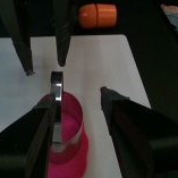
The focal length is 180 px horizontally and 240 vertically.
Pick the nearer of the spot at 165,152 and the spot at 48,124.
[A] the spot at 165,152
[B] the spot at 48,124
A
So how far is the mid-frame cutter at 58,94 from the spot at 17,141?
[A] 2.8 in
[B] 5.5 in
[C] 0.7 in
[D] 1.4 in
A
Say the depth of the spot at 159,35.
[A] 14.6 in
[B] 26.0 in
A
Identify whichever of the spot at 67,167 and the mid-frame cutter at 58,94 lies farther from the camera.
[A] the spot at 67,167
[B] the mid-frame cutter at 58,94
A
